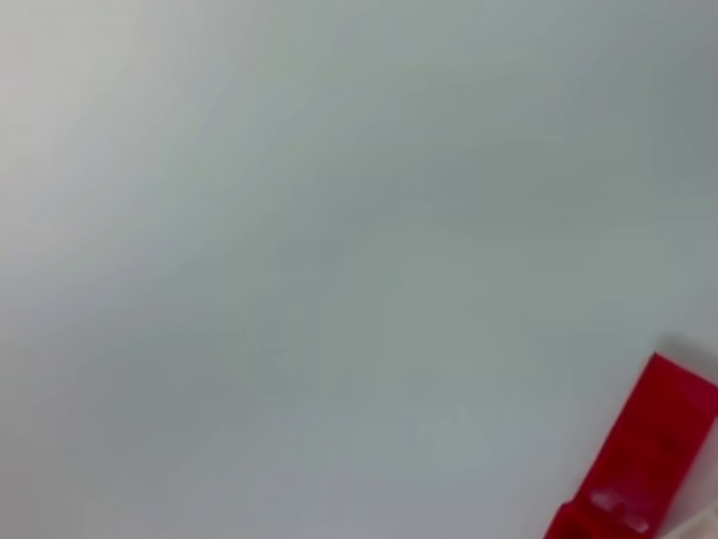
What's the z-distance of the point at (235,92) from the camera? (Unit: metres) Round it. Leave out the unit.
0.27
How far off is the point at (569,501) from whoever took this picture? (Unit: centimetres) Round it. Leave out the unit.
21
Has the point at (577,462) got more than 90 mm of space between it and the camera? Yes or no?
yes
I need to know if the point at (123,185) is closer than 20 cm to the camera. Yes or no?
no
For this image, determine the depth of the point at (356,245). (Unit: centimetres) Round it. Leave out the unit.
25
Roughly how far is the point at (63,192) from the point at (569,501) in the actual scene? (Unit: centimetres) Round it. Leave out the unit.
13
